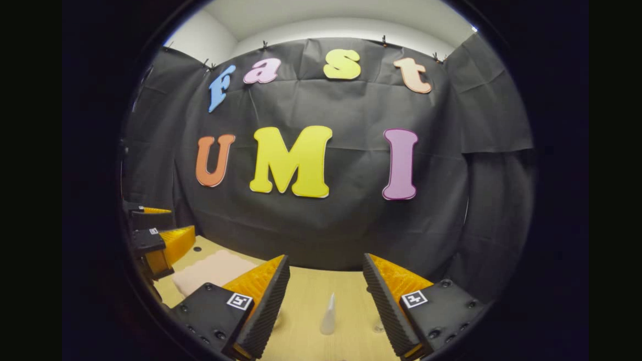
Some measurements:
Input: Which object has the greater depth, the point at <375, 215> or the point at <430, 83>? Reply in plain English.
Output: The point at <430, 83>, I'd say.
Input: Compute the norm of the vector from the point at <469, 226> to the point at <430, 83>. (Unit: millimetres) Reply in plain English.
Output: approx 940 millimetres
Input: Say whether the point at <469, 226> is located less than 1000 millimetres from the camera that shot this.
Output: yep
